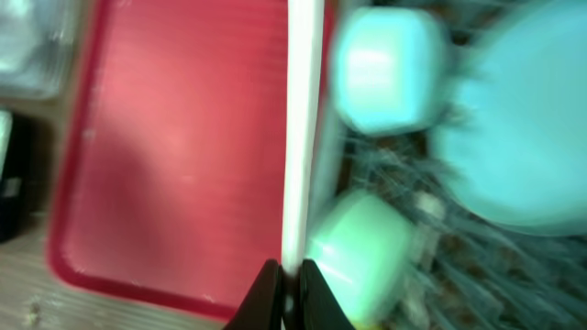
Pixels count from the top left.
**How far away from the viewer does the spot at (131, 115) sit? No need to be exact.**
37 centimeters

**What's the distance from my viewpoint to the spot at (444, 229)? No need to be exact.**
32 centimeters

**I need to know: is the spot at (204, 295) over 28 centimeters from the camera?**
Yes

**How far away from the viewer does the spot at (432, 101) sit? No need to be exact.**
28 centimeters

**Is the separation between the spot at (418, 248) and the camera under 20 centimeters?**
No

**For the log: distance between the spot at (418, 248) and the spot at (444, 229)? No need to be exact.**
3 centimeters

